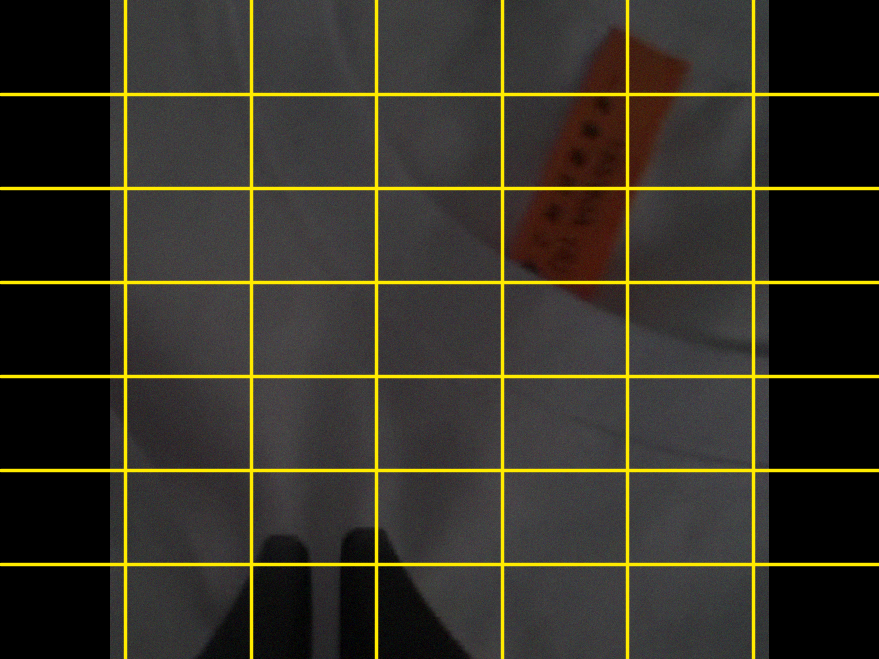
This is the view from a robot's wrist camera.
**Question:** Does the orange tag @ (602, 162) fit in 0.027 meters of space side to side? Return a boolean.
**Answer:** True

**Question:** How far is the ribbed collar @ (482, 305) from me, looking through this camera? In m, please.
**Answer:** Close to 0.148 meters.

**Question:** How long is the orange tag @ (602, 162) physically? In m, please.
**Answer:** Best guess, 0.044 meters.

